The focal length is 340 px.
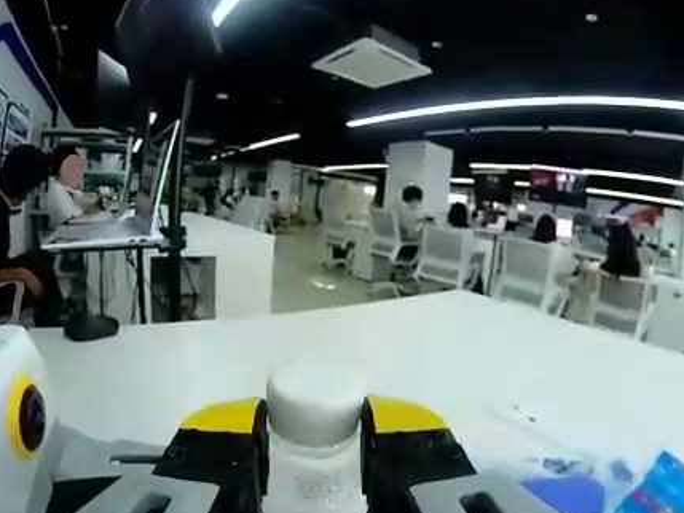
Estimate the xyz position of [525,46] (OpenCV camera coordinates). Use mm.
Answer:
(2051, -2228, 2757)

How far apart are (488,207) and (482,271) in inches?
30.82

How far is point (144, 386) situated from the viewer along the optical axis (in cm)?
35.8

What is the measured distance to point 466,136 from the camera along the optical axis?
5.913 meters

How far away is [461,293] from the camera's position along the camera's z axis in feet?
3.640

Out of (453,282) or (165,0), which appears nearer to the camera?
(165,0)

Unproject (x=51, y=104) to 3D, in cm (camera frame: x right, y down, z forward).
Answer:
(-426.9, -229.1, 325.7)

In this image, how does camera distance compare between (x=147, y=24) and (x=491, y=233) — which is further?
(x=491, y=233)

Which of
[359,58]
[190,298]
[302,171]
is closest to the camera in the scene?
[190,298]

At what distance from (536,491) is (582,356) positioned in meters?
0.506

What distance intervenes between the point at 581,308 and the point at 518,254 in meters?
0.785

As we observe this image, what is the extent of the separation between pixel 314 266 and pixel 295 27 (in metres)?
3.356

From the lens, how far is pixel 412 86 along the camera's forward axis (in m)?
4.465

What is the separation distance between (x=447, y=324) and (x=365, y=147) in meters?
5.771

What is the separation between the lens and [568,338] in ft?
2.281

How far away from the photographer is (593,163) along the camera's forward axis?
4.322 metres

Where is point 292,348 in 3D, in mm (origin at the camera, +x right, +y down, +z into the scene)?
(-82, 156, 557)

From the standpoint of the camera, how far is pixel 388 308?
86.2 centimetres

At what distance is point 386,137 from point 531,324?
5.887 metres

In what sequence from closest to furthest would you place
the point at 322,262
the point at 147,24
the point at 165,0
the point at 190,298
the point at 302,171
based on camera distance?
the point at 165,0 → the point at 147,24 → the point at 190,298 → the point at 322,262 → the point at 302,171

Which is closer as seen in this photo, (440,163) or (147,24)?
(147,24)

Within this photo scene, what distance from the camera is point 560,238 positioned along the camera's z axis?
10.258 ft

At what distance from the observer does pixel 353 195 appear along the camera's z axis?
600.2cm
